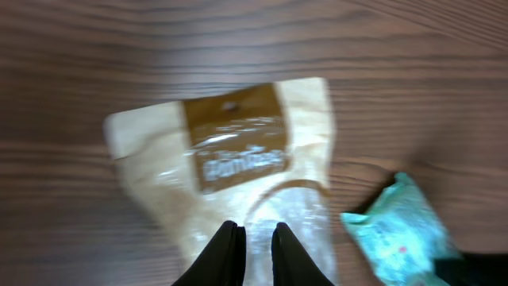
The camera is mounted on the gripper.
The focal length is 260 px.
### The small teal packet: nearer than 50 cm to the end effector's fingertips? Return a boolean.
true

